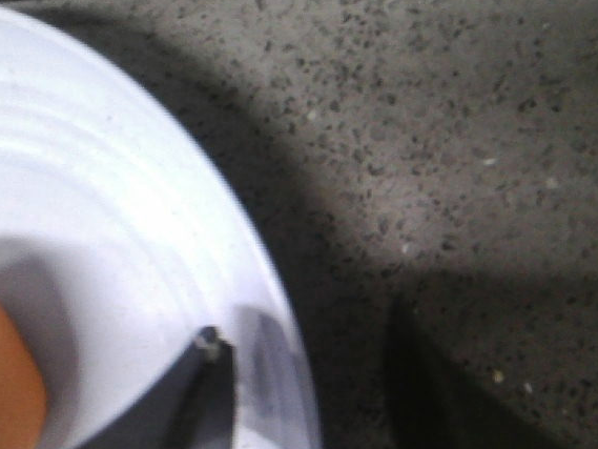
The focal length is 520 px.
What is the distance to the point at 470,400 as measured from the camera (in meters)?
0.080

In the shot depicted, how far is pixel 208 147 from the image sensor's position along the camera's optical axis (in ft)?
0.458

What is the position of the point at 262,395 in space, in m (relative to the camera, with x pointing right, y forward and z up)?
(-0.009, 0.121, -0.040)

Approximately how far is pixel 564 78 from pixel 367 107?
0.044 meters

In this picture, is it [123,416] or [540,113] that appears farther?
[540,113]

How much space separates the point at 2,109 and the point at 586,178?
15.0 cm

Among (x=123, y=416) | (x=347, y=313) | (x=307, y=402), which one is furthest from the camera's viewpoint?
(x=347, y=313)

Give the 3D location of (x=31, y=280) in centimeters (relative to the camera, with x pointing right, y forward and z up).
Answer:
(-7.9, 15.3, -1.6)

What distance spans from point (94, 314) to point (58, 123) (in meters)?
0.053

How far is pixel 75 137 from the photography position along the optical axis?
5.44 inches

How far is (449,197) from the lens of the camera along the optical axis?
0.405 ft

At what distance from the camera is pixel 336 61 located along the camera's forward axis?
13.0 cm

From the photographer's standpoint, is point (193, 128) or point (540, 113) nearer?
point (540, 113)

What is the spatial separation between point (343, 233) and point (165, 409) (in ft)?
0.213

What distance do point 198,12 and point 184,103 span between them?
2.5 cm

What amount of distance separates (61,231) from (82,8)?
0.064 m

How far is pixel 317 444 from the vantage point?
0.101m

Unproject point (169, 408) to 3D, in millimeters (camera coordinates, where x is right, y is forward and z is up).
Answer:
(-20, 80, -28)

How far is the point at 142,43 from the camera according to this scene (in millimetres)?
144

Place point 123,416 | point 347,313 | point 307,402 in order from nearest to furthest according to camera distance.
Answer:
point 123,416, point 307,402, point 347,313

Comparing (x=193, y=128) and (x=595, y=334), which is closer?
(x=595, y=334)

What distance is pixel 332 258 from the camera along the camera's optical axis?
0.429 feet

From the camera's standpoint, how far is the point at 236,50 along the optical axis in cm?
13.7
